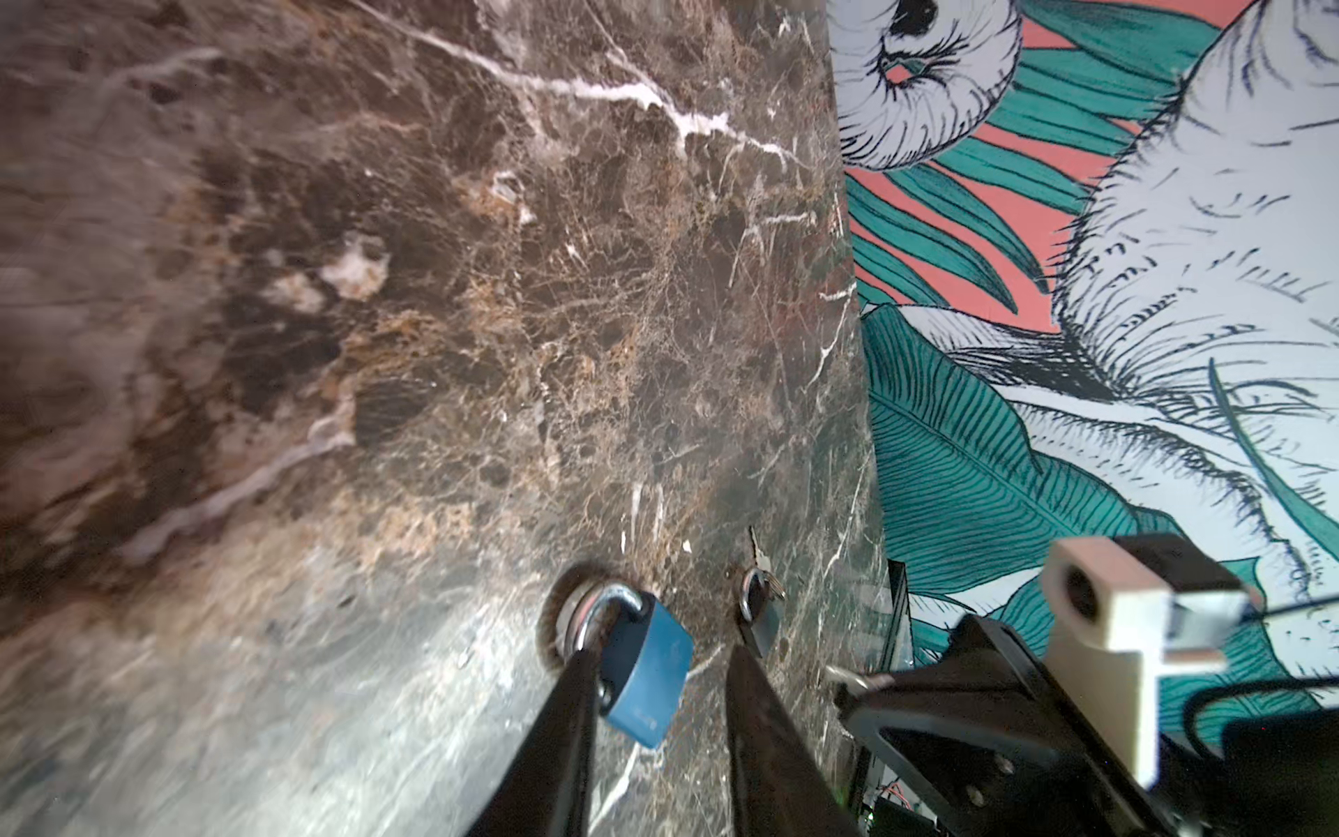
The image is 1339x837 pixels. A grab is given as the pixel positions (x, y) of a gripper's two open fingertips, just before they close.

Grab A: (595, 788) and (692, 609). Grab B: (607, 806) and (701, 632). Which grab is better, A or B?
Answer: A

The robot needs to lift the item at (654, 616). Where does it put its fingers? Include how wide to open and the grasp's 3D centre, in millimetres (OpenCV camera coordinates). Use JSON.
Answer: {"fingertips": [[577, 746], [657, 573]], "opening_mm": 66, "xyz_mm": [-14, 93, 188]}

